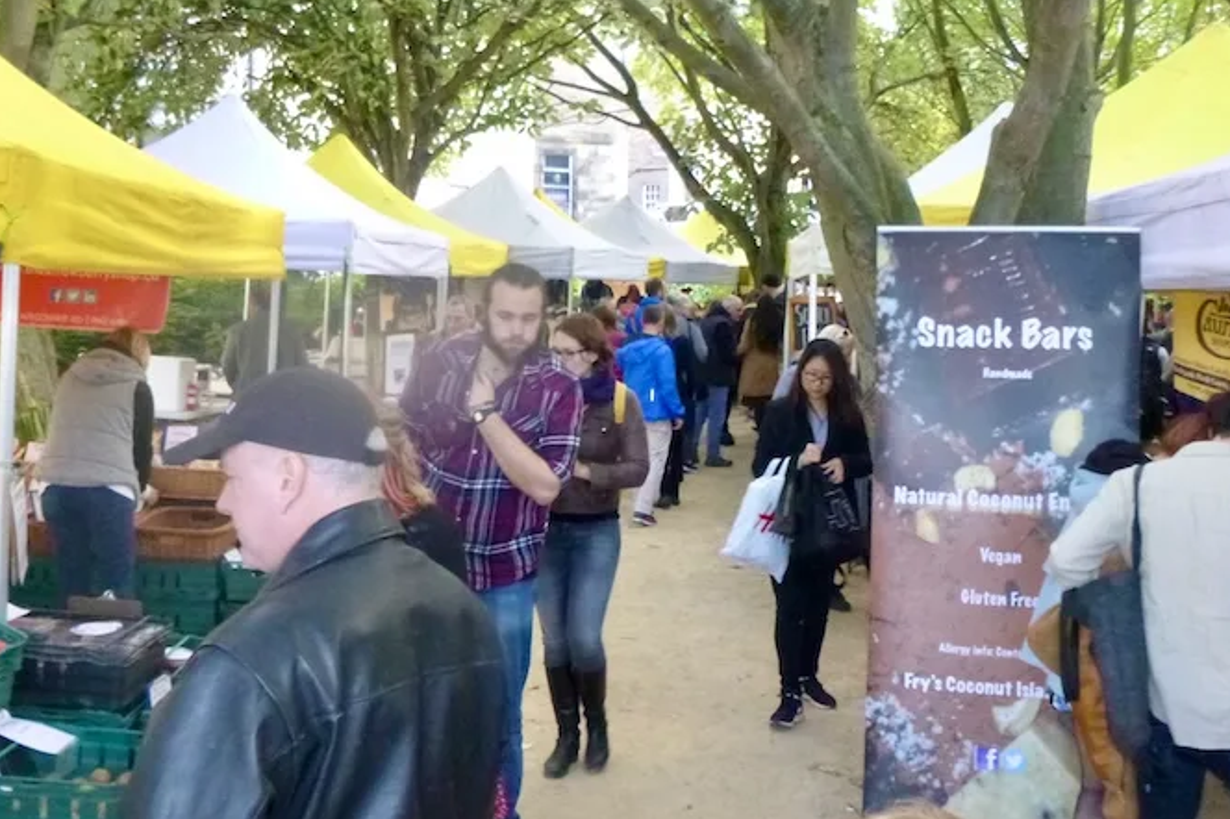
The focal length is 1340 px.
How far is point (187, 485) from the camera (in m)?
6.914
